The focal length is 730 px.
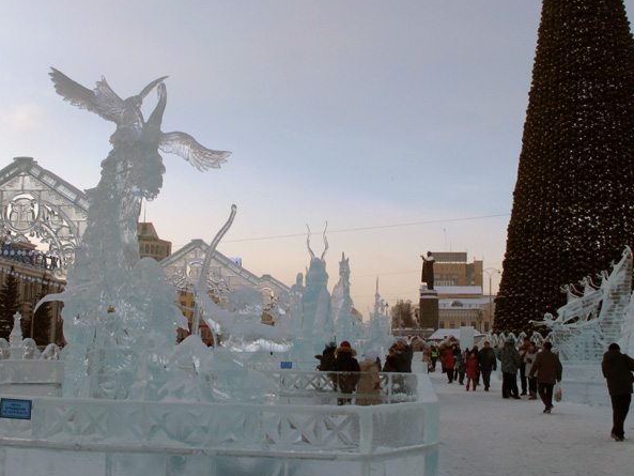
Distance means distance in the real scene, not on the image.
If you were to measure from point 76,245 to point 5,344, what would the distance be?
12.3 feet

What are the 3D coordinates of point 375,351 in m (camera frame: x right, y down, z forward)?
(1.86, 3.57, 23.21)

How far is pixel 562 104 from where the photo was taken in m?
27.3

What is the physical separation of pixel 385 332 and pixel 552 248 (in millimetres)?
8341

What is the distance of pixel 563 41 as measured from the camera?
27.6 meters

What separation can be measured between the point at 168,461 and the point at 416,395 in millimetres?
3711

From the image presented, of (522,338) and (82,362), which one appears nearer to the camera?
(82,362)

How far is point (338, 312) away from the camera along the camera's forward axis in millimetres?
26569

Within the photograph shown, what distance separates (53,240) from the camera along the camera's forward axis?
15.3 meters

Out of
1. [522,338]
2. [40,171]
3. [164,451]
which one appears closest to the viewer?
[164,451]

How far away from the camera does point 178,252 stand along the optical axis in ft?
101

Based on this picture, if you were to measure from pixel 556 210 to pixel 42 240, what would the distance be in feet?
61.5

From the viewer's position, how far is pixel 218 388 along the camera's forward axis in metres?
7.68

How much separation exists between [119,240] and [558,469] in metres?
6.01

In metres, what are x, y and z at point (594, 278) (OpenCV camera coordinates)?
(9.91, 1.44, 26.03)

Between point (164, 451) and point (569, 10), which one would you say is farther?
point (569, 10)

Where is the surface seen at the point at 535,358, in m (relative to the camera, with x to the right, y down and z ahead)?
(4.99, 2.76, 16.79)

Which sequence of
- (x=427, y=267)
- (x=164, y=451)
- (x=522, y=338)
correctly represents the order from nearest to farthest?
(x=164, y=451) → (x=522, y=338) → (x=427, y=267)

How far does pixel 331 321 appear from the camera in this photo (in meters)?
20.0

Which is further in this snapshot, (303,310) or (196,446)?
(303,310)

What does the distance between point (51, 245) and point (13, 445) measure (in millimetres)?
9410

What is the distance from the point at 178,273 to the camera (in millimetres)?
30204

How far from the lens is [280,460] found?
6229 millimetres
